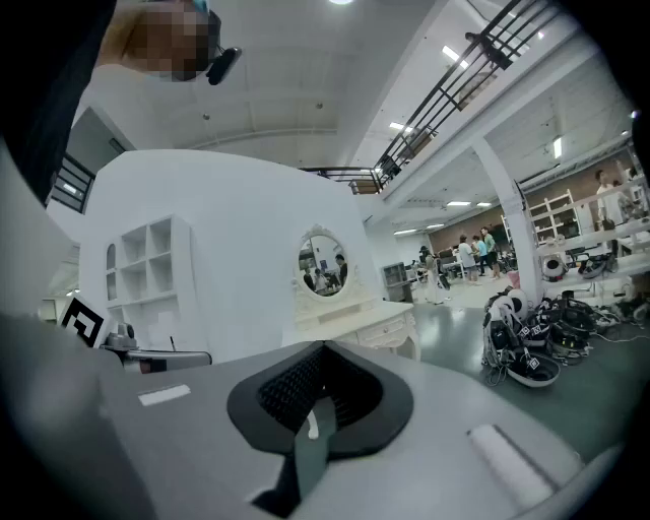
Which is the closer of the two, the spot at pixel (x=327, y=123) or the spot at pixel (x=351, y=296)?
The spot at pixel (x=351, y=296)
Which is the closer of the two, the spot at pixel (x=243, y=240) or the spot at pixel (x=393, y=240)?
The spot at pixel (x=243, y=240)
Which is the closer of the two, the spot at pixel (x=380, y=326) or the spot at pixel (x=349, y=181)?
The spot at pixel (x=380, y=326)
